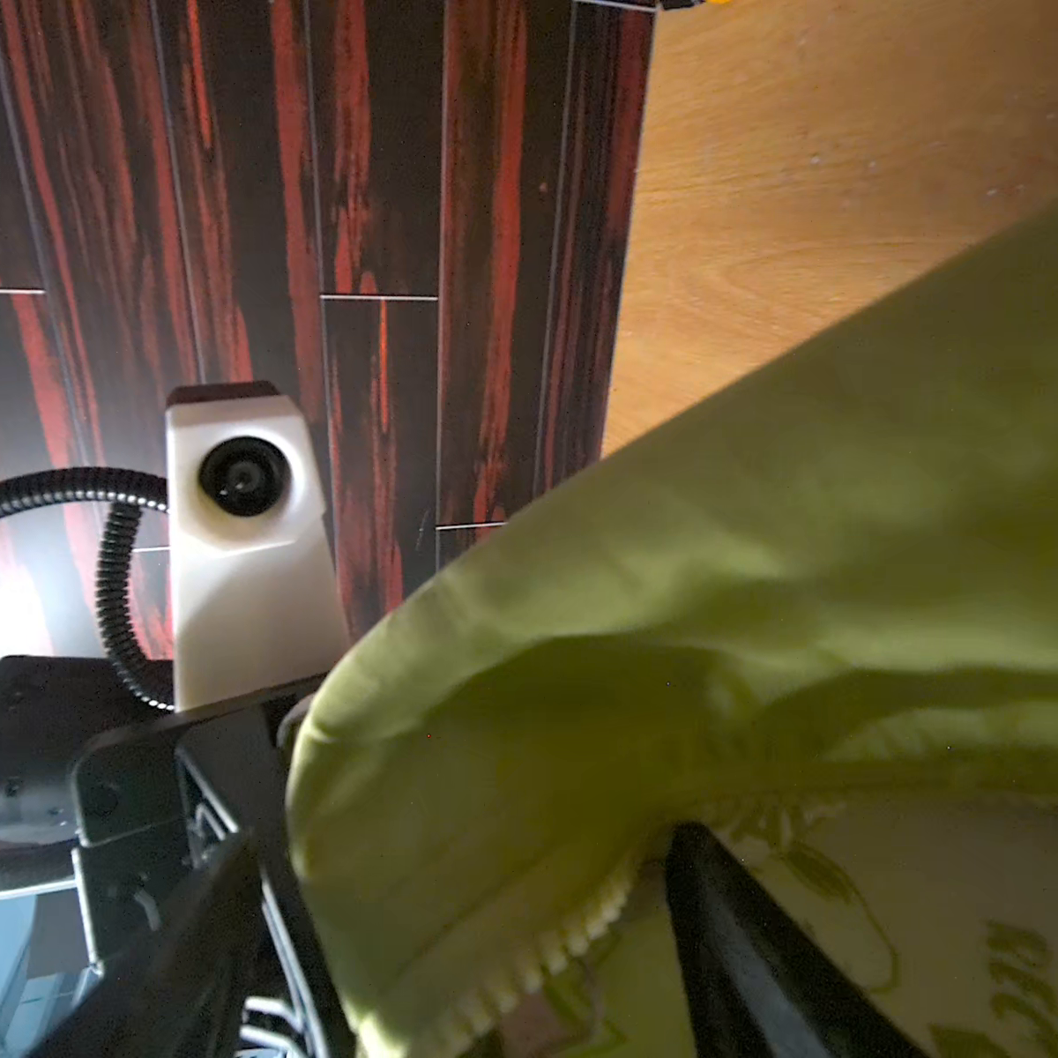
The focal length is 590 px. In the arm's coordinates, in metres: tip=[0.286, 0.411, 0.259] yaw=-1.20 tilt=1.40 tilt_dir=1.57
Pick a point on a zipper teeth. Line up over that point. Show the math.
Zipper teeth: pixel (713, 813)
Spot straight below the gripper: (449, 859)
Gap right in the image: about 0.013 m
Gap up in the image: about 0.010 m
Image right, in the arm's axes = (cos(yaw), sin(yaw)) = (cos(-1.20), sin(-1.20)) = (0.362, -0.932)
Image up, in the arm's axes = (-sin(yaw), cos(yaw)) = (0.932, 0.362)
Move = gap right * image right + gap up * image up = 0.013 * (0.362, -0.932) + 0.010 * (0.932, 0.362) = (0.014, -0.008) m
Goal = tip + move = (0.286, 0.411) + (0.014, -0.008) = (0.300, 0.403) m
Length of the move = sqrt(0.014^2 + (-0.008)^2) = 0.016 m
Lined up already (within 0.02 m)? 0.016 < 0.02, so yes
